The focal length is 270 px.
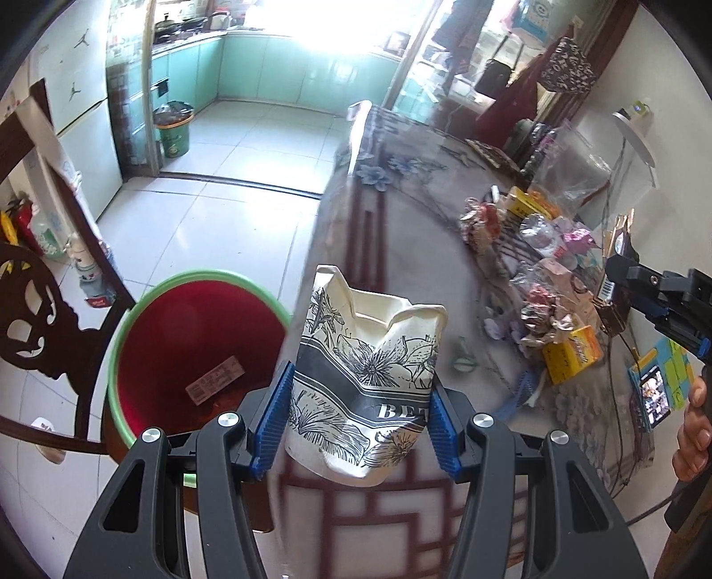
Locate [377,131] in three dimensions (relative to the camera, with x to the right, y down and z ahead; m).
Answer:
(0.043, -0.351, 0.493)

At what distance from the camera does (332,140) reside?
1.874 metres

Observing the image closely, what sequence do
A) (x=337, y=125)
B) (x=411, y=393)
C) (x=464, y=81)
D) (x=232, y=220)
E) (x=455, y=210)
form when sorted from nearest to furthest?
(x=411, y=393)
(x=455, y=210)
(x=464, y=81)
(x=232, y=220)
(x=337, y=125)

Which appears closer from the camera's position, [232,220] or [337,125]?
[232,220]

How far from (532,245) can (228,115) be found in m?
2.477

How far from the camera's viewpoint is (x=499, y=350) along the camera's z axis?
285 millimetres

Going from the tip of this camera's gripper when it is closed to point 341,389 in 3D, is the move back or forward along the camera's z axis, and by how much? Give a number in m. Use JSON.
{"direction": "back", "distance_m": 0.030}

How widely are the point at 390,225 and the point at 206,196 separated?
1332 mm

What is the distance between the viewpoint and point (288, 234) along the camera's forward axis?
1.254 metres

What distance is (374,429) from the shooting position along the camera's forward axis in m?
0.091

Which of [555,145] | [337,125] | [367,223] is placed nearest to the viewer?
[367,223]

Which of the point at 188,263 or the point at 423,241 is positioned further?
the point at 188,263

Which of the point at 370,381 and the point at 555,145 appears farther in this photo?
the point at 555,145

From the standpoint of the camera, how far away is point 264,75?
1.784 m

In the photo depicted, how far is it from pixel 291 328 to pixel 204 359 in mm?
262

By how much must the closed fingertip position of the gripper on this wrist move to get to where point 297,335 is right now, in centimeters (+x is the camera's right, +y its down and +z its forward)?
(-5.3, -0.3, 11.2)

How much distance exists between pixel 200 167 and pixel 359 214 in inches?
62.32

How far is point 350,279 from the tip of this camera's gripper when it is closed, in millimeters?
151

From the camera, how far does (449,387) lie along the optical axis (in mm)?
241

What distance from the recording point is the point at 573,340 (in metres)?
0.285

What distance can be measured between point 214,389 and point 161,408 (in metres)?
0.114

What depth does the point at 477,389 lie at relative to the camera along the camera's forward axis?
24.9cm

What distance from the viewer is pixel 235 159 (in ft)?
4.815

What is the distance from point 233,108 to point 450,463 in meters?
2.783

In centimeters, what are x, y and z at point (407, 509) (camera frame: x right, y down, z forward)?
(4.1, 16.9, 17.0)

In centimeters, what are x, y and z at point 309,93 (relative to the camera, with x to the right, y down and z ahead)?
(-44.0, -192.2, 199.3)

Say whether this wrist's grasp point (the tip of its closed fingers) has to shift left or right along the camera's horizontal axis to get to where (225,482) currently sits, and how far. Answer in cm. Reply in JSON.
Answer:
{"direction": "left", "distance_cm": 3.1}
